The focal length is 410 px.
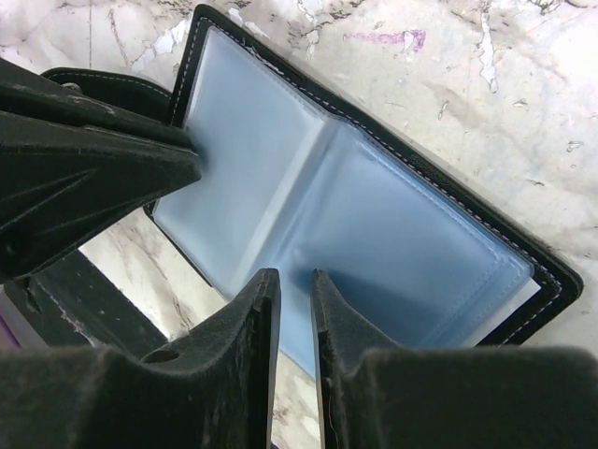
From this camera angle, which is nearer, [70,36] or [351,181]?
[351,181]

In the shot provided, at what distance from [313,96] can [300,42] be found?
0.02m

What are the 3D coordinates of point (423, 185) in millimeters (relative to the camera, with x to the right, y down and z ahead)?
(38, -12, 122)

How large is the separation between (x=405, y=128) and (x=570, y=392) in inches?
4.08

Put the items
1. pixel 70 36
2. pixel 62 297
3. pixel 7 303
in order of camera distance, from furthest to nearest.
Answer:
pixel 7 303 → pixel 62 297 → pixel 70 36

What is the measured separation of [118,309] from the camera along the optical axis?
0.26 meters

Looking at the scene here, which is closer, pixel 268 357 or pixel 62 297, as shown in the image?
pixel 268 357

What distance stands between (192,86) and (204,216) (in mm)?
54

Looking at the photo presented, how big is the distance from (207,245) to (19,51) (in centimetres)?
18.2

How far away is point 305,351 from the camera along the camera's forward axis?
0.17 metres

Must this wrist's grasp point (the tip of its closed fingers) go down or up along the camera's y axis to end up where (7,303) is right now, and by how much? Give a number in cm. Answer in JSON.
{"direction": "down", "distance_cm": 5.3}

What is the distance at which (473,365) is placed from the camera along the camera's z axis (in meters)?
0.03

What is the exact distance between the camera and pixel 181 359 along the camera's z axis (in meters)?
0.07

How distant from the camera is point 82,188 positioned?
143 mm

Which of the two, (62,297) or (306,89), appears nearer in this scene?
(306,89)

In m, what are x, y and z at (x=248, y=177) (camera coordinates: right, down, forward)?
(-0.020, -0.018, 0.158)

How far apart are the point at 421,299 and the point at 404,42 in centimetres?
7.9

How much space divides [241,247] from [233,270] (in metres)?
0.01

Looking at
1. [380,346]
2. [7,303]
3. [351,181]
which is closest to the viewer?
[380,346]

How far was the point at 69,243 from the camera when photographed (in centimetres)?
15.4

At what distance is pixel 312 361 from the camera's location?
0.550 feet

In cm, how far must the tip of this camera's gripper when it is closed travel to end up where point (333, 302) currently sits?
4.4

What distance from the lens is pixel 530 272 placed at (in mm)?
109

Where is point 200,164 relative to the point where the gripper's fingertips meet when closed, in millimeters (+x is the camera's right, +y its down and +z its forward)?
(-39, -45, 21)

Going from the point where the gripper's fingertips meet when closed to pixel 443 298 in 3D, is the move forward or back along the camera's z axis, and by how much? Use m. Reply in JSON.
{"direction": "back", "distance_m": 0.024}

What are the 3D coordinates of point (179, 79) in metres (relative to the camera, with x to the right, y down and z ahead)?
(-0.049, -0.059, 0.167)

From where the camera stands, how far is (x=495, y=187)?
0.11m
